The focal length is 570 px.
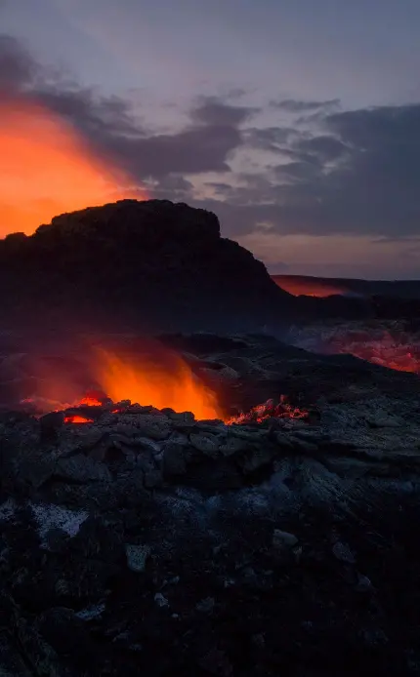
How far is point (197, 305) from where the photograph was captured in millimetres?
28406

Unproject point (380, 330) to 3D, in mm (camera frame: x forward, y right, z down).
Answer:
(28156, 8454, -412)

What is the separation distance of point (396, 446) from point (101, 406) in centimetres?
569

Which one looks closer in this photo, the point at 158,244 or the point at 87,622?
the point at 87,622

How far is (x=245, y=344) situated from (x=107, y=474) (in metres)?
13.1

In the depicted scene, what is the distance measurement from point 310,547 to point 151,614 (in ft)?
7.94

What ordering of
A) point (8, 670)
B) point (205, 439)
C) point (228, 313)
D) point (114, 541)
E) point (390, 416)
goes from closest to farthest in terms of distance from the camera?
point (8, 670)
point (114, 541)
point (205, 439)
point (390, 416)
point (228, 313)

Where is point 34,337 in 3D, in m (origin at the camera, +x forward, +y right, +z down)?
(19.45, -6.01, -0.05)

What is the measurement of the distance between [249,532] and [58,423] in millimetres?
3715

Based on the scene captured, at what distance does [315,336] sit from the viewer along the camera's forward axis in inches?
1080

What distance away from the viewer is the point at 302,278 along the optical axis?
61.8 m

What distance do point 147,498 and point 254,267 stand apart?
24767mm

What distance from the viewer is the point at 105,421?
32.8 feet

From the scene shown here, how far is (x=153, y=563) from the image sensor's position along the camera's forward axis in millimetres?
7734

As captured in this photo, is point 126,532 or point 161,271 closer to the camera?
point 126,532

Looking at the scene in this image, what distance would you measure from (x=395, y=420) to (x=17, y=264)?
2286 cm

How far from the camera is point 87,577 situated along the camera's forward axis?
7.45 m

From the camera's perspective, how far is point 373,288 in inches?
2099

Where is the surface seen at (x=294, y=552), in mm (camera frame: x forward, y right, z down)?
(7953, 1184, 3004)

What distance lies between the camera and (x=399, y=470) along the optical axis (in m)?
9.62

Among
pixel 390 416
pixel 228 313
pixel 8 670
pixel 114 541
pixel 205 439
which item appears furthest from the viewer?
pixel 228 313

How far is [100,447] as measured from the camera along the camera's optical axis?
29.9ft

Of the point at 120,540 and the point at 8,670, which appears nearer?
the point at 8,670
